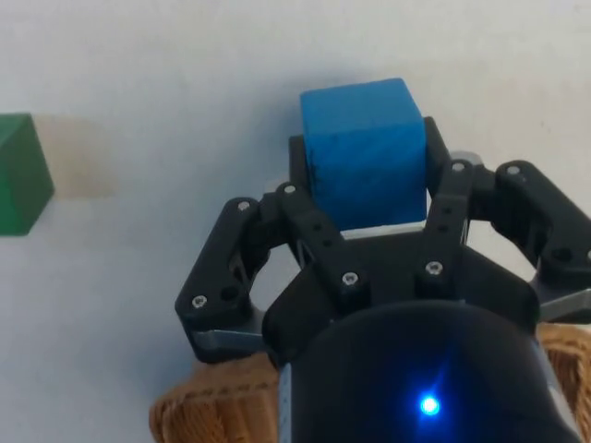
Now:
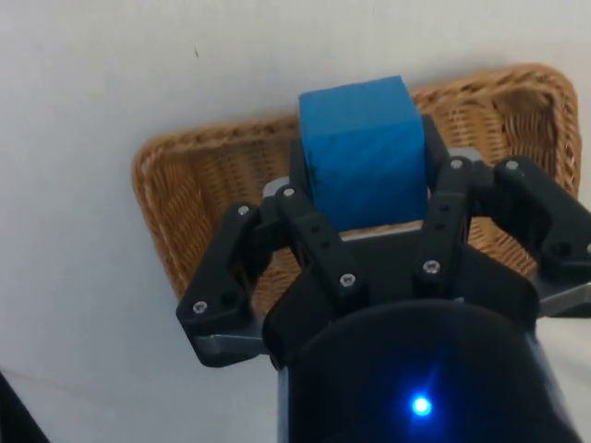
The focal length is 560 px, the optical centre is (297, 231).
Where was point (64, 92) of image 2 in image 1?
[74, 316]
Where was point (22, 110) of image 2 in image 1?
[28, 330]
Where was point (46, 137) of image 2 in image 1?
[52, 352]
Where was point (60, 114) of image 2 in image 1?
[68, 334]
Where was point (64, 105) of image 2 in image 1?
[73, 326]
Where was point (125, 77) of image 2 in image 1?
[140, 304]
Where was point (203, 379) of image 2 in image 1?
out of view
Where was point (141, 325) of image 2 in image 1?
out of view
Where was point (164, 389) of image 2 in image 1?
out of view
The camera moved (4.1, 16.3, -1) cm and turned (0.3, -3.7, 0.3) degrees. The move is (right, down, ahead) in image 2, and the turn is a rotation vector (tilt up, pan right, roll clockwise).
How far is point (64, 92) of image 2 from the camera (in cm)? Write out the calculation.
Same point in image 1: (74, 316)
Lens distortion: small
Corrected for the turn = (74, 316) rotated by (-0.3, 3.7, -0.3) degrees = (115, 318)
Disparity in y = 318 − 92 = 226 px
Pixels from centre = 318 − 231 = 87 px
Depth = (focal length × move down − pixels from centre × move ahead) ÷ disparity = (560 × 16.3 − 87 × (-1)) ÷ 226 = (9128 − (-87)) ÷ 226 = 9215 ÷ 226 = 40.8 cm
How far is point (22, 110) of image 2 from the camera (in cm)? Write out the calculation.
Same point in image 1: (28, 330)
Lens distortion: small
Corrected for the turn = (28, 330) rotated by (-0.3, 3.7, -0.3) degrees = (72, 331)
Disparity in y = 331 − 110 = 221 px
Pixels from centre = 331 − 231 = 100 px
Depth = (focal length × move down − pixels from centre × move ahead) ÷ disparity = (560 × 16.3 − 100 × (-1)) ÷ 221 = (9128 − (-100)) ÷ 221 = 9228 ÷ 221 = 41.8 cm
